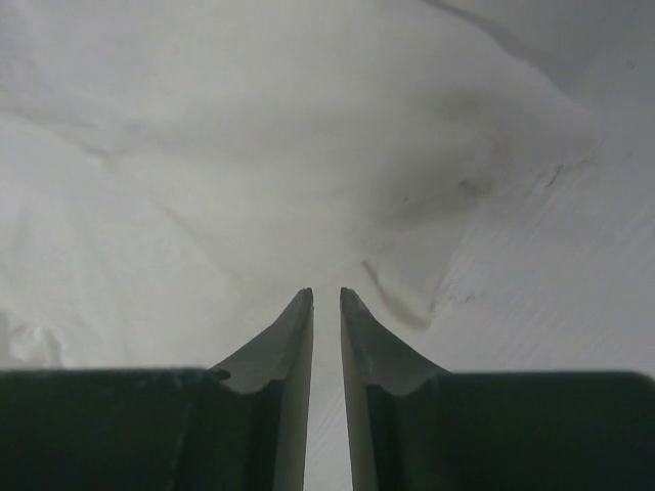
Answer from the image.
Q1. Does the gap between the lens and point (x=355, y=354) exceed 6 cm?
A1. yes

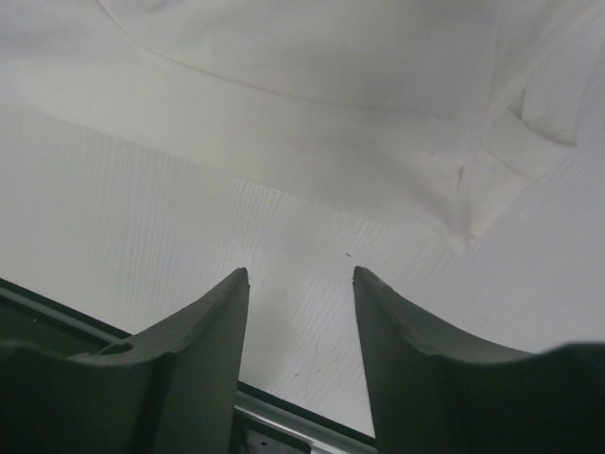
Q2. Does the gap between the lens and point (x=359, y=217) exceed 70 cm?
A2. no

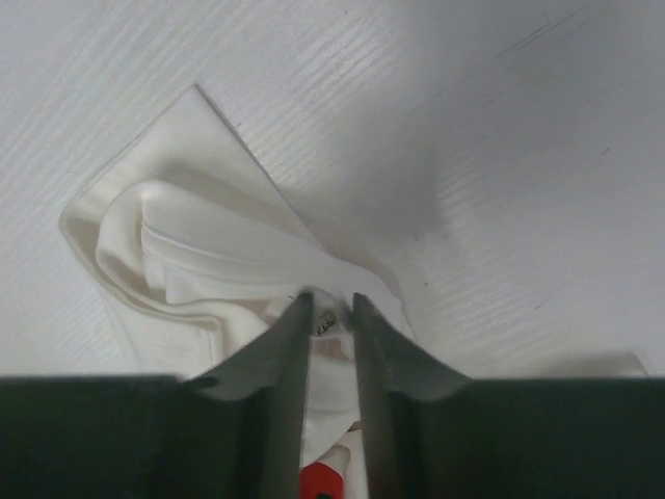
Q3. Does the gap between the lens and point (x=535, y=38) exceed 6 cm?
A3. yes

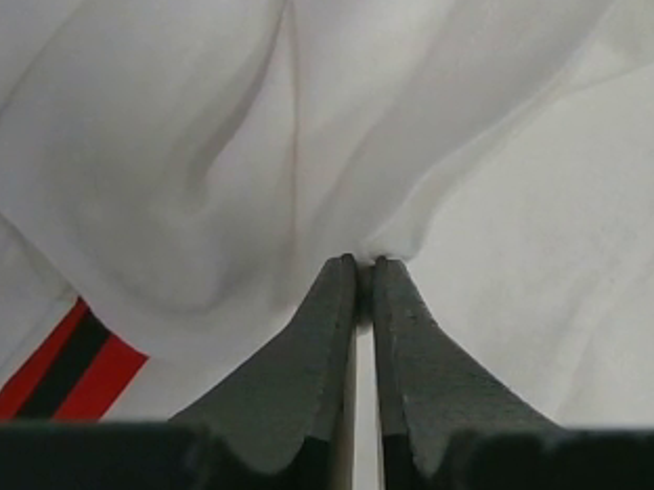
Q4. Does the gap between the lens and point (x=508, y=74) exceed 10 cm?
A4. yes

